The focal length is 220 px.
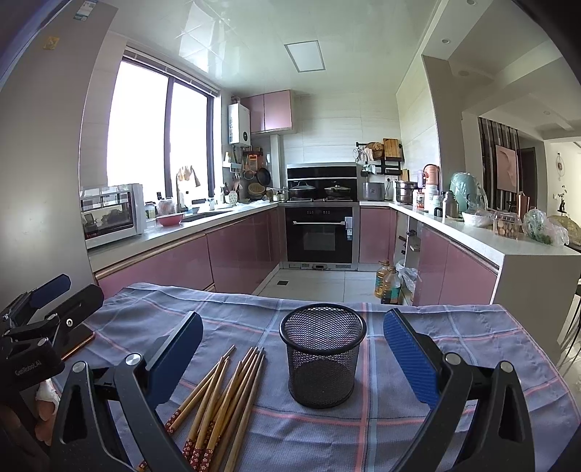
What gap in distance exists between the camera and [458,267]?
2.287 feet

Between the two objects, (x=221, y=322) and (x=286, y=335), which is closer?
(x=286, y=335)

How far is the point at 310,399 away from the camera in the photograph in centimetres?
20.2

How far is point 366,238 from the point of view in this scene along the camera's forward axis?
7.686ft

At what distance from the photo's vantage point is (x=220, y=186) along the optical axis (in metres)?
2.321

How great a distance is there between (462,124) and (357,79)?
1367 millimetres

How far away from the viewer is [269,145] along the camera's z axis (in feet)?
9.215

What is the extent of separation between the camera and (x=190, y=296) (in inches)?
18.92

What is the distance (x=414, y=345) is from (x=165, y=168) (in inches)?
80.79

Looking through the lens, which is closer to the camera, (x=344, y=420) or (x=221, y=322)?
(x=344, y=420)

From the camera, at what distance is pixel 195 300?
1.507ft

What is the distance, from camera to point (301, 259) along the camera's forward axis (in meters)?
2.599

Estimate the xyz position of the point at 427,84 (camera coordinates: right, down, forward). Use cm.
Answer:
(114.3, -140.5, 120.9)

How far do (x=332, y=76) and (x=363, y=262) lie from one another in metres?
2.205

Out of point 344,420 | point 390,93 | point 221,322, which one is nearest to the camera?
point 344,420

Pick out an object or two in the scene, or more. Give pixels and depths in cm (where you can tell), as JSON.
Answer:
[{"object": "oven", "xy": [320, 236], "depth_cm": 246.9}, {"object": "black mesh cup", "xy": [322, 354]}, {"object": "checked cloth", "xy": [320, 432], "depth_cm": 17.1}]

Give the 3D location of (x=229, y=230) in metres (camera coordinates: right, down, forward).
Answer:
(-0.422, -0.145, 1.474)

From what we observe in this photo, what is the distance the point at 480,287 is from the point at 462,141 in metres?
1.482
